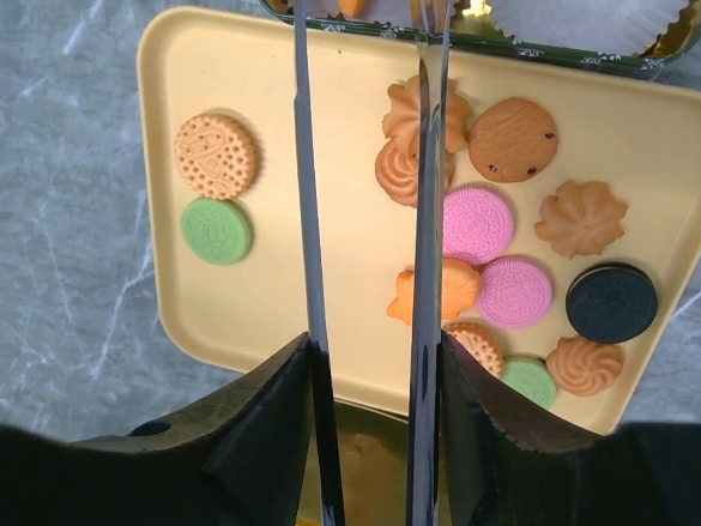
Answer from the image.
Query: Must the tin at pixel [479, 30] go left or right to be in the horizontal centre of the picture?
1: right
2: left
Result: 2
Query: On screen, must the tin at pixel [479, 30] move down or up to reach the pink disc?
1: down
2: up
Result: 1
Query: which way from the pink disc is the gripper in the image, left or right?
1: right
2: left
Result: 2
Query: Determine whether a 6.6 centimeters forward translation of the gripper moves the fingertips beyond the point level with the pink disc.
1: Yes
2: No
Result: 2
